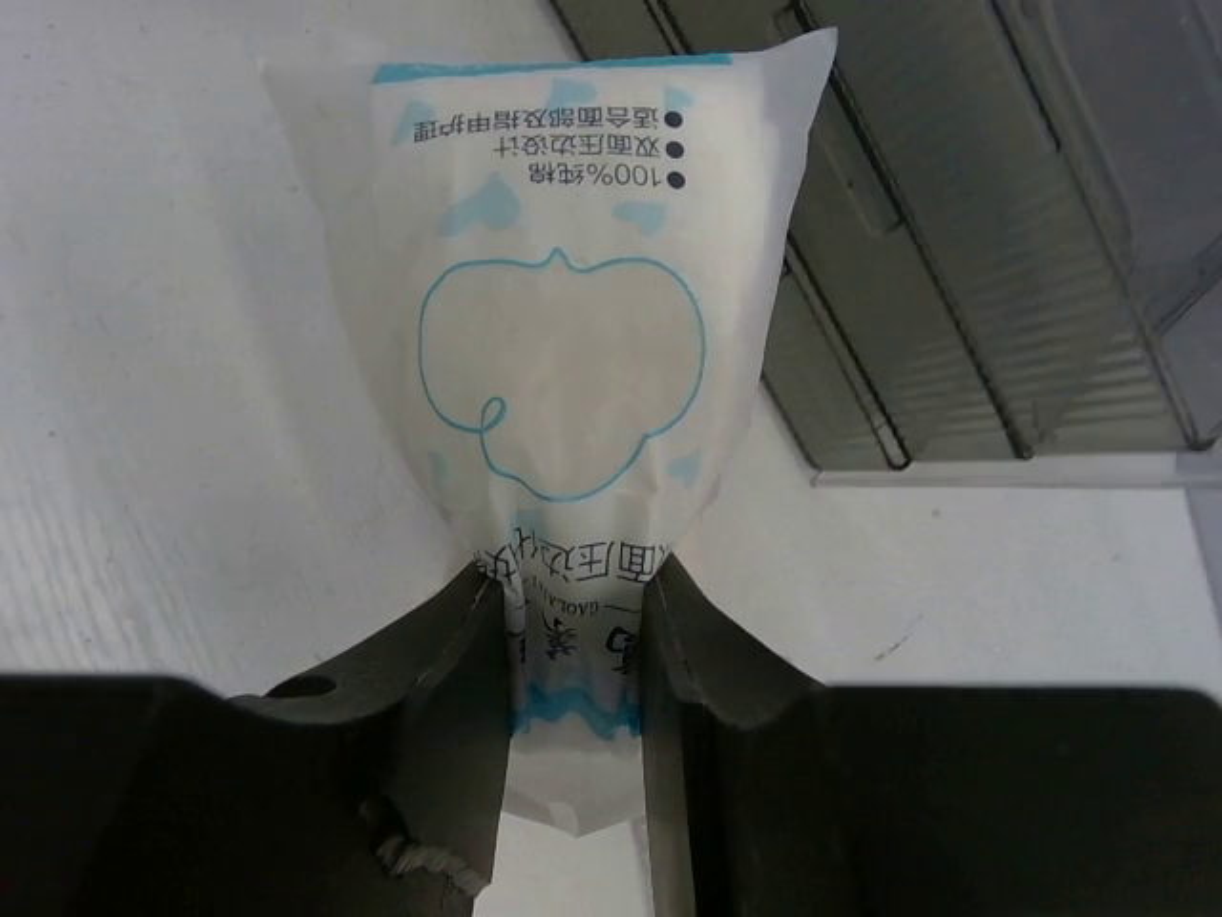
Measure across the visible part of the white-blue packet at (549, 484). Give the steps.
Physical size ≈ 13.1 cm
Opposite edges: (548, 63), (550, 823)
Size in pixels = √((550 − 548)² + (823 − 63)²) = 760 px
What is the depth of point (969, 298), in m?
0.217
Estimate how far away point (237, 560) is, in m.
0.247
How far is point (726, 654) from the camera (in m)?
0.087
